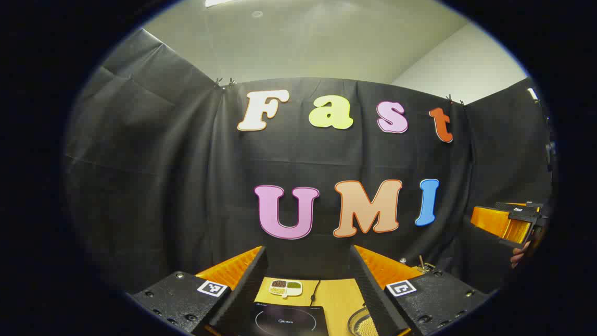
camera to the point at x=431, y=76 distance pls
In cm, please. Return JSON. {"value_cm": 107.4}
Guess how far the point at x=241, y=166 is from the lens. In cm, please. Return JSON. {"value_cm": 81.4}
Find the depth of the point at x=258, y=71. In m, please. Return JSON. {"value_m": 2.011}
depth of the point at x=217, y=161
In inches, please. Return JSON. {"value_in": 32.5}
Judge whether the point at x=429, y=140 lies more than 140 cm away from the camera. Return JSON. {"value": false}
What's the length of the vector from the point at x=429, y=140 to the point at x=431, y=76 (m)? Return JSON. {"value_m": 1.242}
